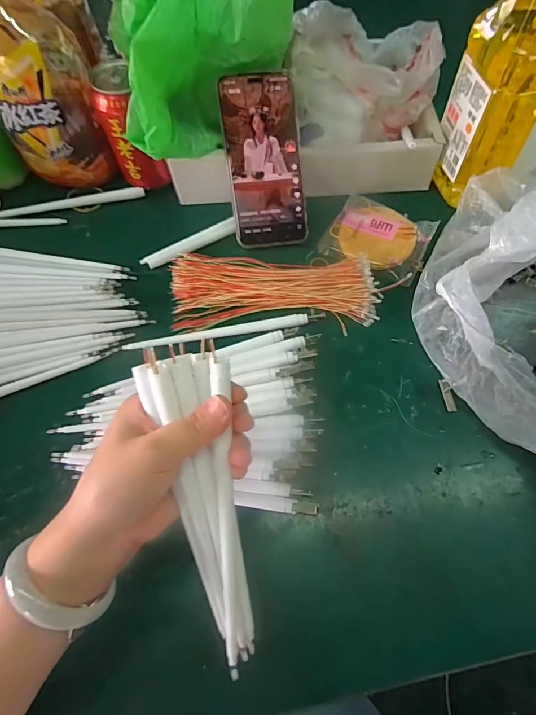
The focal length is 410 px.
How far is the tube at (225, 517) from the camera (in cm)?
24.3
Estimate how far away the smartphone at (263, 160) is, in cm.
42.7
